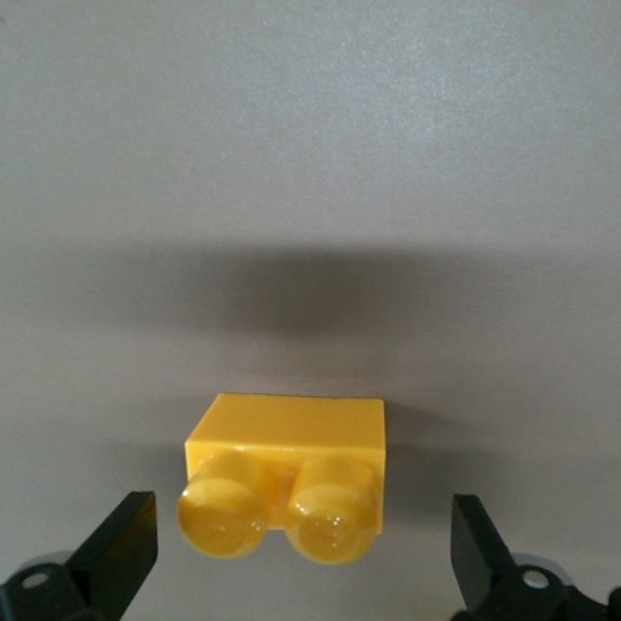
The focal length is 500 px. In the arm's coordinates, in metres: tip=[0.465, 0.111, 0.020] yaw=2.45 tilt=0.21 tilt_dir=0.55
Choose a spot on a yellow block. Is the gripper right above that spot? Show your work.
Yellow block: at (291, 465)
Spot straight below the gripper: (306, 505)
Offset right in the image ≈ -0.004 m
Offset up in the image ≈ 0.016 m
Image right, in the arm's axes = (cos(yaw), sin(yaw)) = (cos(2.45), sin(2.45)) = (-0.770, 0.638)
Image up, in the arm's axes = (-sin(yaw), cos(yaw)) = (-0.638, -0.770)
Move = offset right × image right + offset up × image up = -0.004 × (-0.770, 0.638) + 0.016 × (-0.638, -0.770) = (-0.007, -0.015) m
Target = tip + move = (0.465, 0.111) + (-0.007, -0.015) = (0.458, 0.096) m
Distance to move = √((-0.007)² + (-0.015)²) = 0.017 m
Lined up (within 0.02 m)? 0.017 < 0.02, so yes
